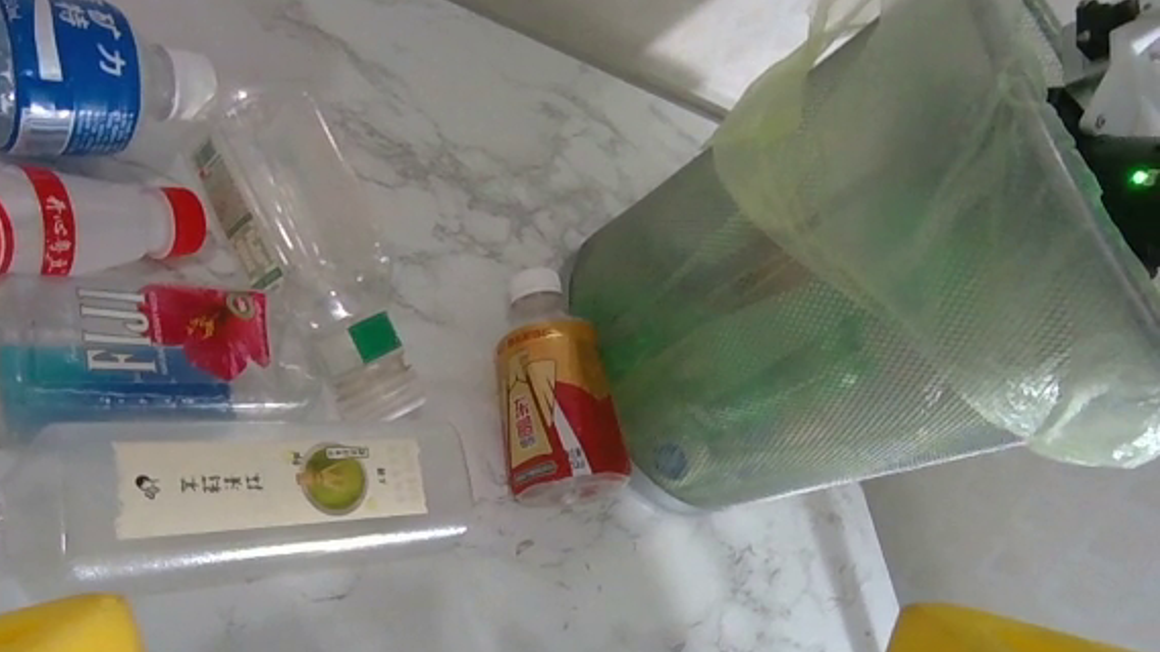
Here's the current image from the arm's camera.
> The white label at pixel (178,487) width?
3.1cm.
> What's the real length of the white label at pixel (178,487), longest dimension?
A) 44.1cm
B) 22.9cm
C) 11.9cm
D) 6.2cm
C) 11.9cm
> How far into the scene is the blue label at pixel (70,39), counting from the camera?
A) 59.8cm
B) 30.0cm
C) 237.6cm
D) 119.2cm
B) 30.0cm
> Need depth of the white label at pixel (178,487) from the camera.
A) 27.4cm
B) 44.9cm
A) 27.4cm
